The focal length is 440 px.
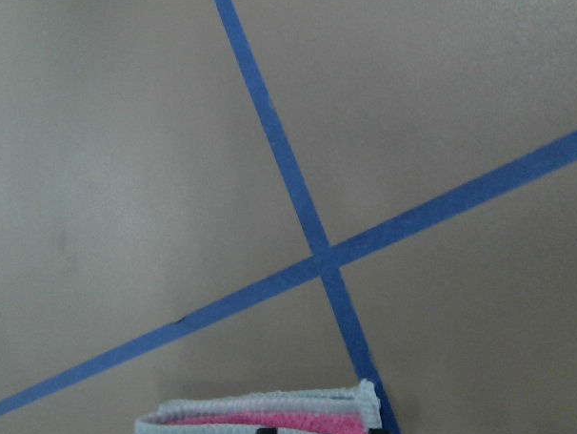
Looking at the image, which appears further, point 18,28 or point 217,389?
point 18,28

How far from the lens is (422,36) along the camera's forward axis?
19.2 centimetres

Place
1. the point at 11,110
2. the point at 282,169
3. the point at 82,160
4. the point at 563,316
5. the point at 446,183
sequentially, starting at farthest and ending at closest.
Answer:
1. the point at 11,110
2. the point at 82,160
3. the point at 282,169
4. the point at 446,183
5. the point at 563,316

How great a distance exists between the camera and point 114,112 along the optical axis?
288 millimetres

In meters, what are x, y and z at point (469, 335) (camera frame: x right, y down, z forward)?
(0.071, 0.046, 0.173)

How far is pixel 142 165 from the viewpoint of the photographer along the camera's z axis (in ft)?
0.89

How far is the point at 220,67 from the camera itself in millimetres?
247

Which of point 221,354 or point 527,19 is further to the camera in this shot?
point 221,354

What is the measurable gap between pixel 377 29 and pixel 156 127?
0.14m

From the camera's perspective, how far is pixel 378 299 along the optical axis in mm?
191

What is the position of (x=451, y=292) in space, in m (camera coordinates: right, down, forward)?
(0.066, 0.030, 0.177)

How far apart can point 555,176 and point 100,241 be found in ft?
0.83

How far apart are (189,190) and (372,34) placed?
0.416ft

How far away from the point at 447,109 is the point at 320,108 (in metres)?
0.06

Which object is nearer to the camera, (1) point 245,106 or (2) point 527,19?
(2) point 527,19

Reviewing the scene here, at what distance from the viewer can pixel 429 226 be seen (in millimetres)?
184

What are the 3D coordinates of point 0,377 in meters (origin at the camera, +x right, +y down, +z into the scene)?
(-0.214, 0.119, 0.323)

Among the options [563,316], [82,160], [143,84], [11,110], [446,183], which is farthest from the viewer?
[11,110]

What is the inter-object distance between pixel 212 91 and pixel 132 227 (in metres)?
0.10

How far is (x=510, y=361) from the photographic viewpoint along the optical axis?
165mm

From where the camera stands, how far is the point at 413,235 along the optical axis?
7.34 inches

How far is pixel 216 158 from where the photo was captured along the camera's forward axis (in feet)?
0.80

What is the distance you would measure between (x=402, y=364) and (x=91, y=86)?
0.27 meters
